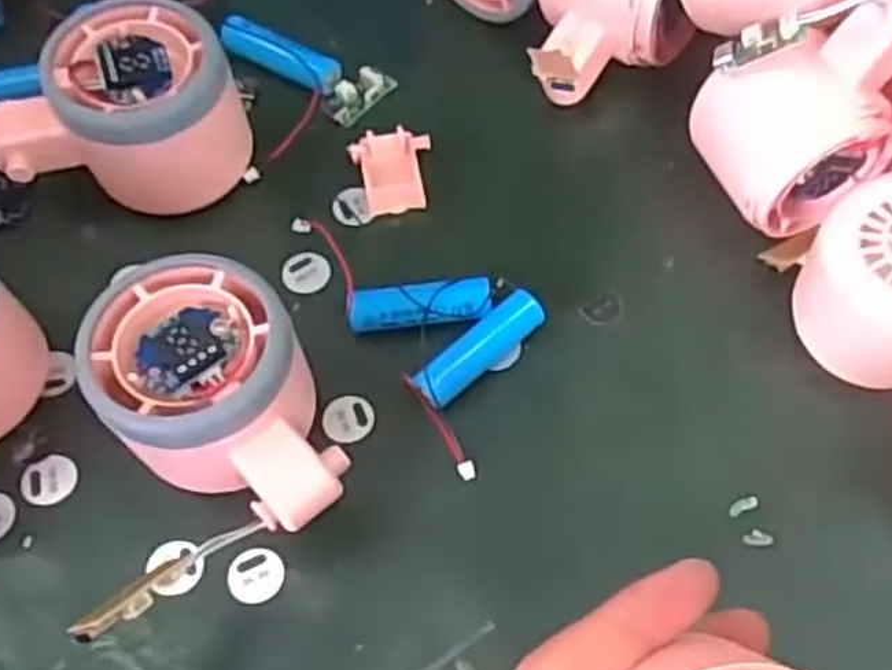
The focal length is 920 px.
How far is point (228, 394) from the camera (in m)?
0.251
